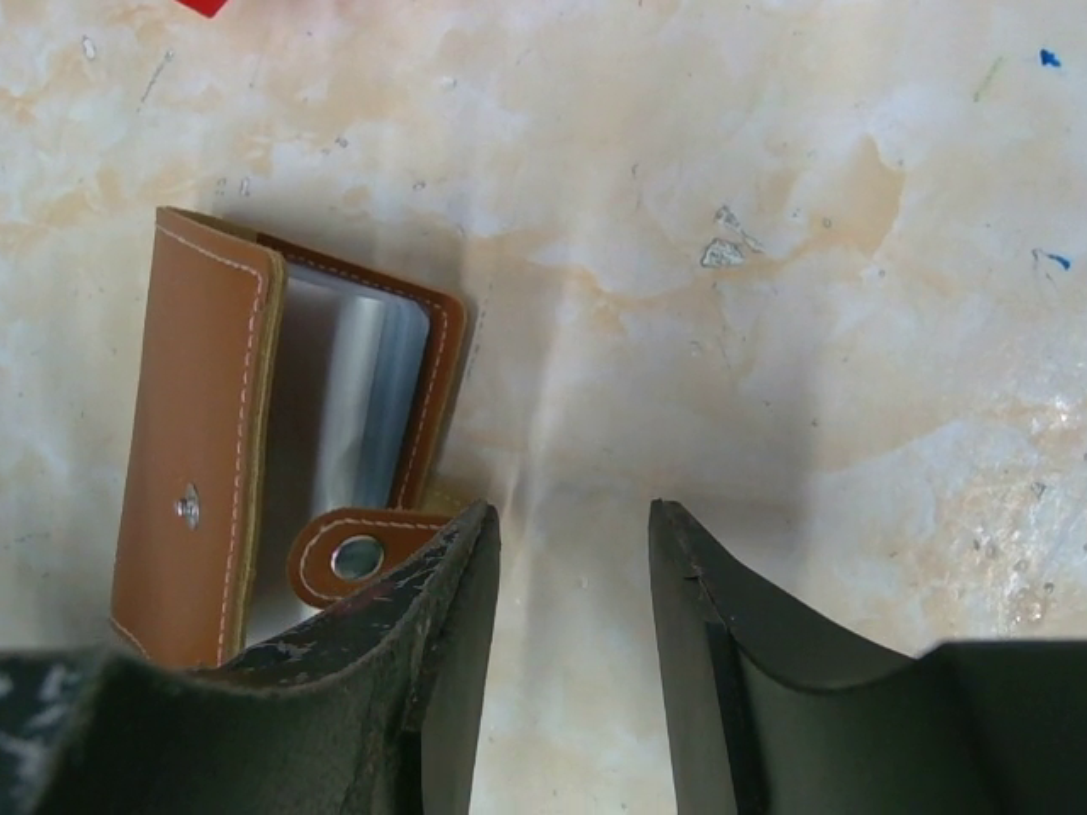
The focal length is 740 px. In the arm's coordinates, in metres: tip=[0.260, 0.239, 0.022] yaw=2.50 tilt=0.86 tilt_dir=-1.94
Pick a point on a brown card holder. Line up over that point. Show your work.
Brown card holder: pixel (192, 559)
Going straight down, the gripper lands at: (589, 506)
Error right in the image ≈ -0.067 m
Error up in the image ≈ -0.007 m
Image right, in the arm's axes = (cos(yaw), sin(yaw)) = (cos(2.50), sin(2.50)) = (-0.801, 0.598)
Image up, in the arm's axes = (-sin(yaw), cos(yaw)) = (-0.598, -0.801)
Move = error right * image right + error up * image up = -0.067 * (-0.801, 0.598) + (-0.007) * (-0.598, -0.801) = (0.058, -0.034) m
Goal = tip + move = (0.260, 0.239) + (0.058, -0.034) = (0.318, 0.205) m
Distance to move = sqrt(0.058^2 + (-0.034)^2) = 0.067 m
Lined up before the move (within 0.02 m)? 0.067 >= 0.02, so no
